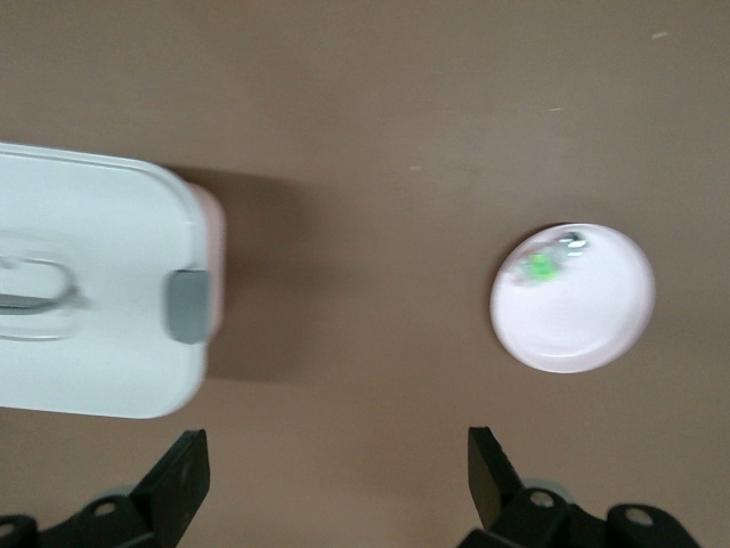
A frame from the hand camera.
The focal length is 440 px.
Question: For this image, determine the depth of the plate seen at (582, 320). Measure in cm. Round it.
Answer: 54

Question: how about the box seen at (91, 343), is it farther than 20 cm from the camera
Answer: Yes.

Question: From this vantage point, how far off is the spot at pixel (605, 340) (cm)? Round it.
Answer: 55

